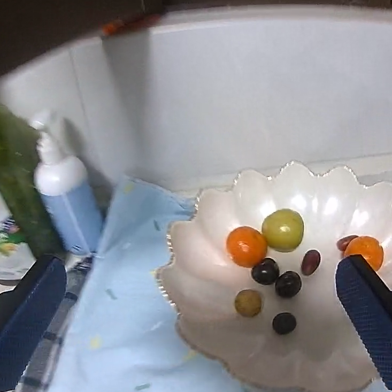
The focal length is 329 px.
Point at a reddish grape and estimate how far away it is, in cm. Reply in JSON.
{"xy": [311, 262], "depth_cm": 32.6}
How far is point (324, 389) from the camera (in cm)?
17.1
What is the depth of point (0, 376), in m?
0.059
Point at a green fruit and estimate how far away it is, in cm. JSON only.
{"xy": [283, 227], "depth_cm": 33.9}
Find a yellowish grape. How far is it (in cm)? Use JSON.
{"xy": [248, 303], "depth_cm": 28.5}
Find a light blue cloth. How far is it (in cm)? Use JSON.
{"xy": [141, 383], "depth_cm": 24.0}
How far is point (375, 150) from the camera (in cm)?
41.0
